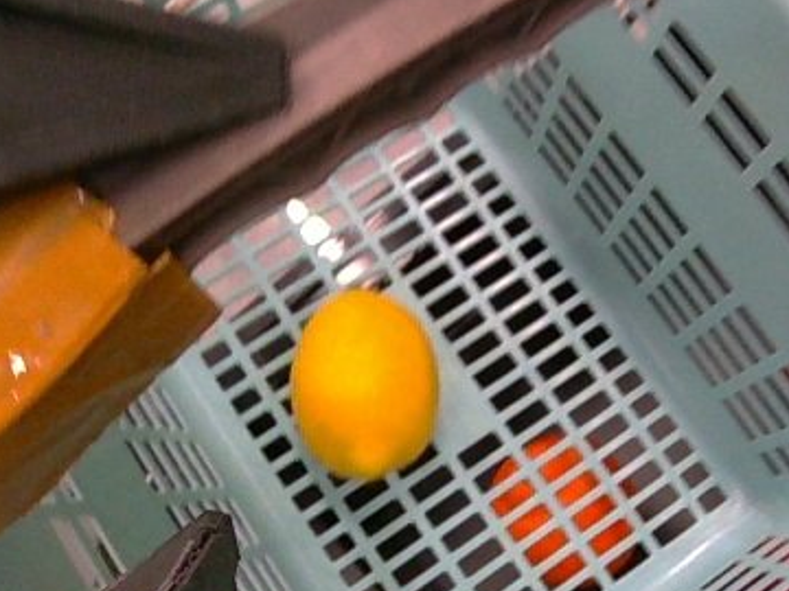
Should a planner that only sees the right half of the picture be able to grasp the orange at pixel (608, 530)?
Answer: Yes
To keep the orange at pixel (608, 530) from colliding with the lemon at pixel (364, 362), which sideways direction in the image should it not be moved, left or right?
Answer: Left
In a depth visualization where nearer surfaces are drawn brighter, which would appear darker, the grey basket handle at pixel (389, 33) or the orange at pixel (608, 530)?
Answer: The orange
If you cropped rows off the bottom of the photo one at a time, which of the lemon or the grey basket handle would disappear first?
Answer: The lemon
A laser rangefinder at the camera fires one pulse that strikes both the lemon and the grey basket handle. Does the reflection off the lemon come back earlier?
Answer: No
